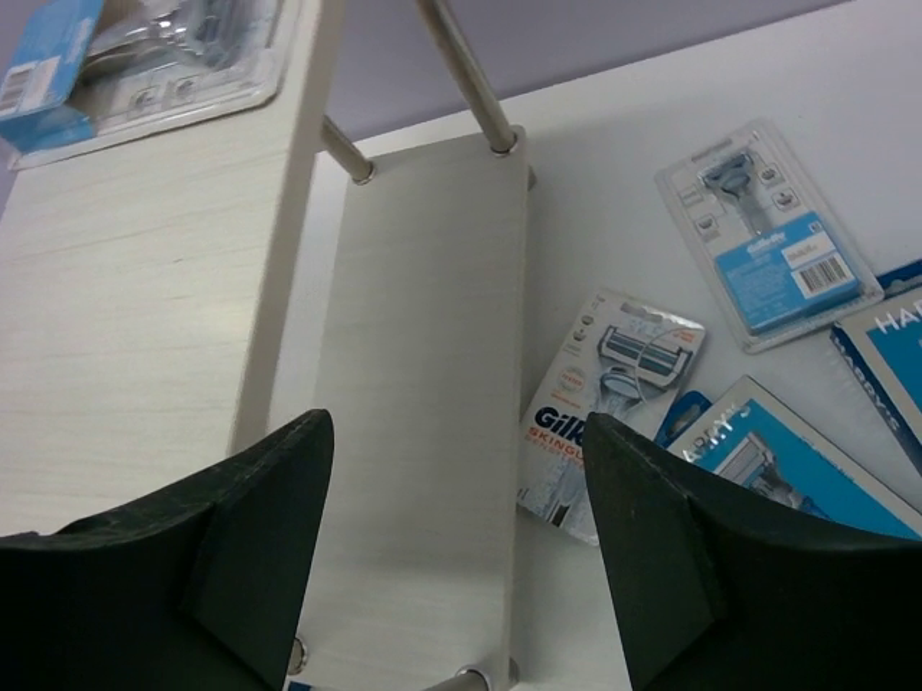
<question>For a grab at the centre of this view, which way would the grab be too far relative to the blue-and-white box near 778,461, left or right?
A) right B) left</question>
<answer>B</answer>
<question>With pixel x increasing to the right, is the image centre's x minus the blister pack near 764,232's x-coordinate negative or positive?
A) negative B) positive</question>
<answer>A</answer>
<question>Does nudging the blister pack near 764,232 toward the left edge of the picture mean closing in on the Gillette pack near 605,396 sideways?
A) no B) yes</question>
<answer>B</answer>
